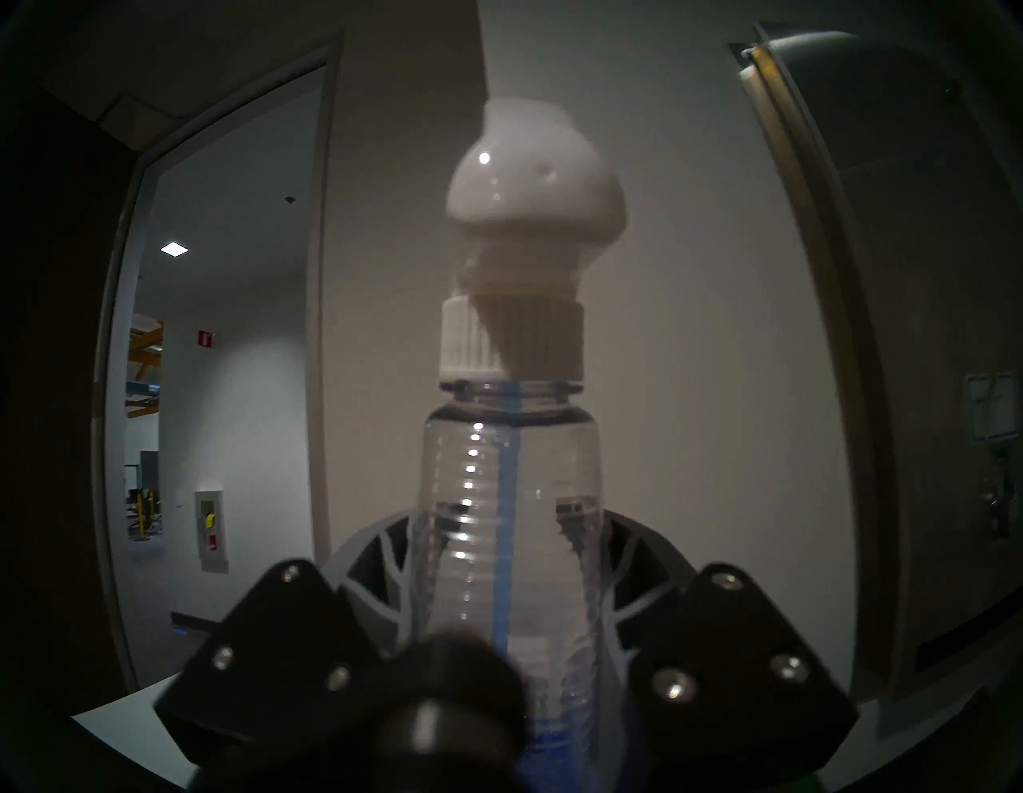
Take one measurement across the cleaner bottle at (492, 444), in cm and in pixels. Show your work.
Physical span ≈ 4.2 cm
Opposite edges: (424, 441), (598, 449)
Apparent span = sqrt((598 - 424)^2 + (449 - 441)^2) = 174 px
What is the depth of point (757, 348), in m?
0.33
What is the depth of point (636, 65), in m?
0.38
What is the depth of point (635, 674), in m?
0.06
